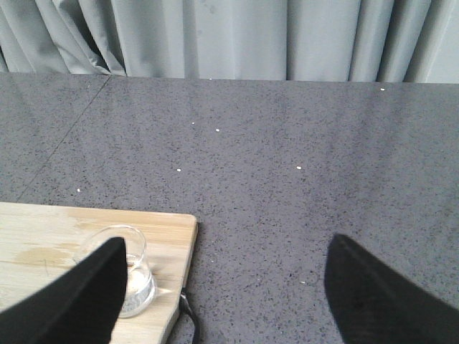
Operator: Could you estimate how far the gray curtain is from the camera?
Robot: 24 inches.
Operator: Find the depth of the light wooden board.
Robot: 13 inches.
